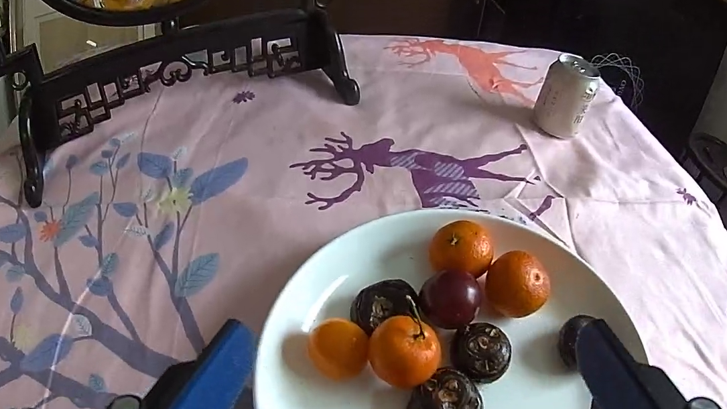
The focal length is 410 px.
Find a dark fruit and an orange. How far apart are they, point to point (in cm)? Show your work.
Dark fruit: pixel (478, 350), depth ≈ 23.9 cm
Orange: pixel (515, 283), depth ≈ 26.1 cm
Gap in the image plane ≈ 4.6 cm
Depth gap = 26.1 − 23.9 = 2.2 cm
Distance = √(gap in the image plane² + depth gap²) = √(4.6² + 2.2²) = 5.1 cm
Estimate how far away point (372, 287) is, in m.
0.259
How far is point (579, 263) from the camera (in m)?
0.294
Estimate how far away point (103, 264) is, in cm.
25.7
